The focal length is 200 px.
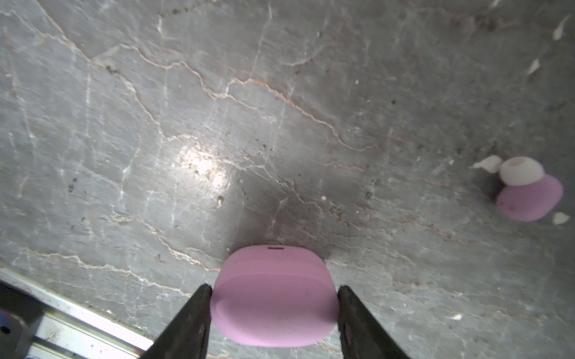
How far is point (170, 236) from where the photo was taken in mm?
108

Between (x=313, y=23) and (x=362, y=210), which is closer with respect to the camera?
(x=313, y=23)

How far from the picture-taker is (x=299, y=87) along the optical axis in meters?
0.085

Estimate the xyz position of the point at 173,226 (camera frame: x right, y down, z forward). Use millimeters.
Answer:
(-54, 23, 106)

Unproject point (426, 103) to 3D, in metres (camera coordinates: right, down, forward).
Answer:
(0.066, -0.031, 0.087)

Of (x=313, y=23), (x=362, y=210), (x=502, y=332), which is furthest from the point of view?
(x=502, y=332)

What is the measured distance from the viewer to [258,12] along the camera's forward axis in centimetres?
7.8

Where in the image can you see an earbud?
(529, 199)

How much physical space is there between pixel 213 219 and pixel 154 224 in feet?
0.103

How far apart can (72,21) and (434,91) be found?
15.0 cm

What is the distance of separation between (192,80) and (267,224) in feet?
0.235

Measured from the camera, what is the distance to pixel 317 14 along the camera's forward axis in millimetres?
78

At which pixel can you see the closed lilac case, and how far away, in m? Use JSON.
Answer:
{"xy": [273, 267], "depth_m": 0.091}

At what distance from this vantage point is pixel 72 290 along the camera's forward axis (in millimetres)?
120

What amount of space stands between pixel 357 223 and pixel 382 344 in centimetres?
5.0

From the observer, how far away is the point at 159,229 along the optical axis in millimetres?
107

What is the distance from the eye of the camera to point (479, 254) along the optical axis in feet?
0.358

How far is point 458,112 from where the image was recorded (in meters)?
0.088
